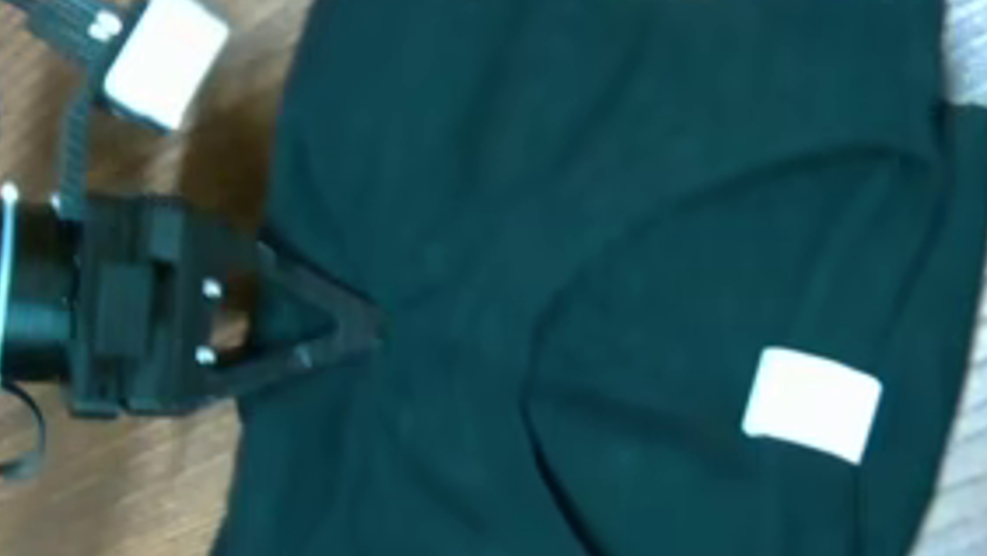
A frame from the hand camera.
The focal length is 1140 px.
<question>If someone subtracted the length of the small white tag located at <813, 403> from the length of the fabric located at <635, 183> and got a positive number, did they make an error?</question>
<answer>no</answer>
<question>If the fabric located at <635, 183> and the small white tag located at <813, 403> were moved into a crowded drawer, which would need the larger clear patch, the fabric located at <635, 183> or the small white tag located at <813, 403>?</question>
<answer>the fabric</answer>
